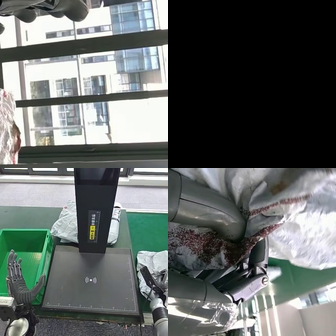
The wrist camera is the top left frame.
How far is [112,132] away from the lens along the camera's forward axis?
2679 millimetres

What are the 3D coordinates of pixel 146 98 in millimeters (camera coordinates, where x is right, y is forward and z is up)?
(637, 2644, -151)

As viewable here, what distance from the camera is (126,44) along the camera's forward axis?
8.555 feet

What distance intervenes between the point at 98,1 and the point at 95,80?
915 millimetres

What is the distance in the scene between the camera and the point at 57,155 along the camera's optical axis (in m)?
2.68

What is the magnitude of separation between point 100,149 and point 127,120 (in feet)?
1.44

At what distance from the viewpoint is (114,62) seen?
2.66m

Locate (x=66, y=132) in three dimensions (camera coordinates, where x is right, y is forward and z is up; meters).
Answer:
(-0.219, 2.703, -0.570)

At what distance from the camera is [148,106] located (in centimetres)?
265.8

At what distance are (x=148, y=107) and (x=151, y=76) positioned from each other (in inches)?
12.94

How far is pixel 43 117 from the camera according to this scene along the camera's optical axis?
8.911ft

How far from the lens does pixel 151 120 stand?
8.723 feet

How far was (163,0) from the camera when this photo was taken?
103.42 inches

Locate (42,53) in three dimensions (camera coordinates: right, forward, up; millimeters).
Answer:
(-492, 2671, 362)

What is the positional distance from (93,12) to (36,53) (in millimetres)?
817

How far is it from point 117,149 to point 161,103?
2.214 feet

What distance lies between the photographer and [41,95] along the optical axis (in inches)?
106.07

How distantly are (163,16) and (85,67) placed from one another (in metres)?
0.97
